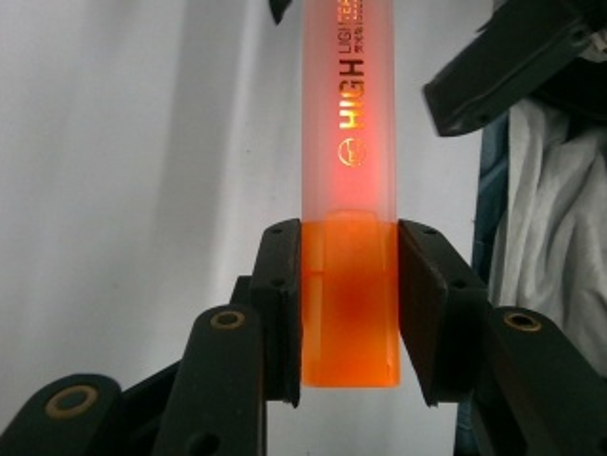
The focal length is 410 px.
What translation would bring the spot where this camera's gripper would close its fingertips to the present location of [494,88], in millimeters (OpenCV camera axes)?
(43, -48, 4)

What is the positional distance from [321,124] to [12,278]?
0.121 m

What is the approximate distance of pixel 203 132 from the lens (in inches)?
6.61

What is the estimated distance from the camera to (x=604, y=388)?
0.052m

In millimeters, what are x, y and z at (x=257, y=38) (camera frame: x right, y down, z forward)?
(-20, -82, 178)

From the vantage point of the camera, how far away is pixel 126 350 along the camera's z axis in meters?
0.153

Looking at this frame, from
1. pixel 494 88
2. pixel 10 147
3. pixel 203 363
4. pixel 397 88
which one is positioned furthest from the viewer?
pixel 397 88

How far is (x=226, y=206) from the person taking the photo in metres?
0.171

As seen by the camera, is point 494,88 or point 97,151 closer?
point 494,88

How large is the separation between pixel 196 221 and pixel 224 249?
0.053 ft

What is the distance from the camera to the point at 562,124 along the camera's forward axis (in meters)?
0.347

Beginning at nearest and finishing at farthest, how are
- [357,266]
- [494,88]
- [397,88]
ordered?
[357,266] < [494,88] < [397,88]

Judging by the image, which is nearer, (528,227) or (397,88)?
(397,88)

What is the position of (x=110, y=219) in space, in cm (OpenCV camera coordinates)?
(-7.1, -0.3, 15.3)

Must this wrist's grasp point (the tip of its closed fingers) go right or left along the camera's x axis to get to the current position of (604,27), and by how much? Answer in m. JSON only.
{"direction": "right", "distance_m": 0.071}

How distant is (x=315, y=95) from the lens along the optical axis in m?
0.087

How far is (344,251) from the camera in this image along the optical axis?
0.277ft

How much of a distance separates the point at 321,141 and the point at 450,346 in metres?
0.047

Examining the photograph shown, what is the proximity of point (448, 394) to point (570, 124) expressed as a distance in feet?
1.182

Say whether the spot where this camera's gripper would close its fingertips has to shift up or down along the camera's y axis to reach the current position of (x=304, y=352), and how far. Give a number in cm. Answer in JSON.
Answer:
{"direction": "down", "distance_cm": 1.8}

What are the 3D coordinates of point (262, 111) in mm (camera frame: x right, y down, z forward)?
(-18, -51, 179)

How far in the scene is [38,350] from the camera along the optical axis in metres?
0.142

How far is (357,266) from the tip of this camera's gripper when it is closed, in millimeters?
29

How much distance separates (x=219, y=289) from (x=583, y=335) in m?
0.288

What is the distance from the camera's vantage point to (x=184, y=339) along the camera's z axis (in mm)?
162
